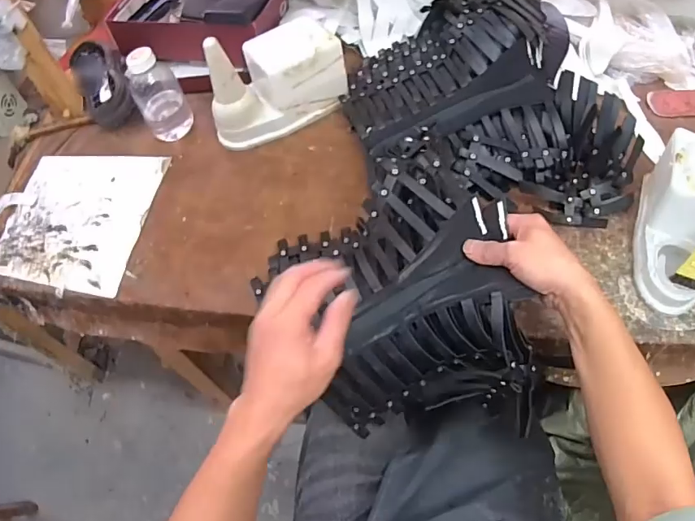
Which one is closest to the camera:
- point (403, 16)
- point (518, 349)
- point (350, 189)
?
point (518, 349)

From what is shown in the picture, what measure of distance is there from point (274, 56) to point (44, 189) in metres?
0.45

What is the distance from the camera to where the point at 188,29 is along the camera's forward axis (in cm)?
78.1

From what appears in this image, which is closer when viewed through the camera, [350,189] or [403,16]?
[350,189]

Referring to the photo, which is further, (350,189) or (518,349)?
(350,189)

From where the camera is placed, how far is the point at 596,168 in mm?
577

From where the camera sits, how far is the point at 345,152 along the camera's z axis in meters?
0.68

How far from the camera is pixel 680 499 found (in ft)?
1.05

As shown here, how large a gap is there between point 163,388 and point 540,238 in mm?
1132

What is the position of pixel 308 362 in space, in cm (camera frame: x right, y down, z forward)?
(-2.9, 7.6, 37.1)

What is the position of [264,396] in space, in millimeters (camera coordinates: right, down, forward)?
(-63, 103, 370)

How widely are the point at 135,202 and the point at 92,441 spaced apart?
0.92m

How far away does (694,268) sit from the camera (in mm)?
470

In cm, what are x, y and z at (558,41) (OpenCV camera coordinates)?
(32.8, -34.6, 68.8)

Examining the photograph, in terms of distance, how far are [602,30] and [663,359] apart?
0.54 meters

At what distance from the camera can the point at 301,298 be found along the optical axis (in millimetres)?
386

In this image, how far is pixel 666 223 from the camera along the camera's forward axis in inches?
19.49

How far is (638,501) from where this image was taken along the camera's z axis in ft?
1.12

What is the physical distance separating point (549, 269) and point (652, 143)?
1.285 ft

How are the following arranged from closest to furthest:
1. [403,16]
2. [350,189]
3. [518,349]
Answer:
1. [518,349]
2. [350,189]
3. [403,16]

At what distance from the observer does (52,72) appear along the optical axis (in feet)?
2.37

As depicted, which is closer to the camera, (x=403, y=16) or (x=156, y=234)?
(x=156, y=234)

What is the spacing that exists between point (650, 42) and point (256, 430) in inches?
33.08
